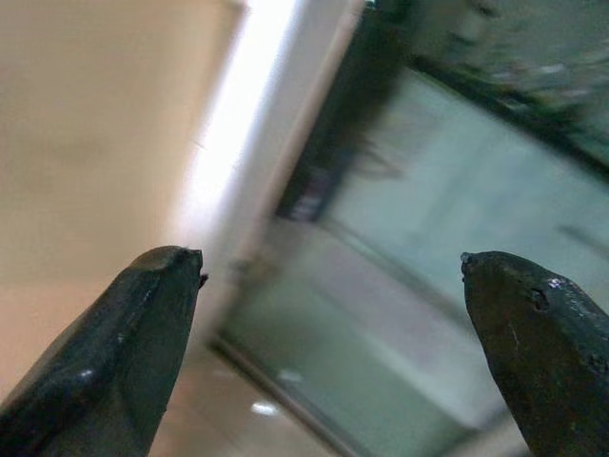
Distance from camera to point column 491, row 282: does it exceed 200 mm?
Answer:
Nope
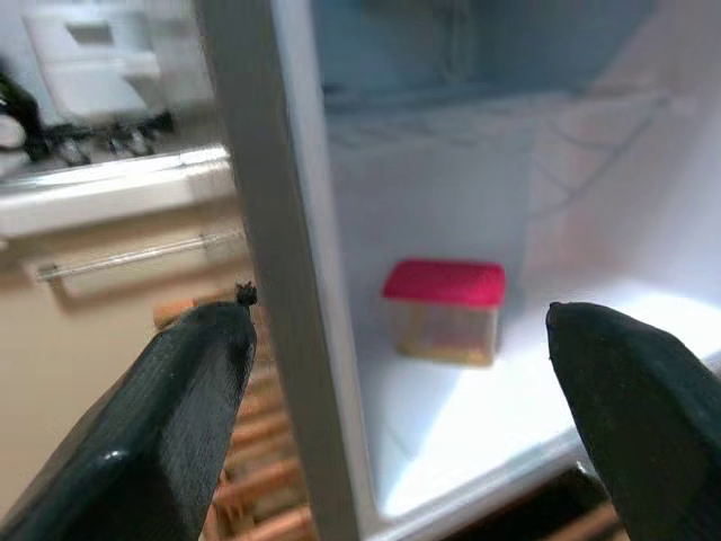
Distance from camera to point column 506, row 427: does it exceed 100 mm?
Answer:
Yep
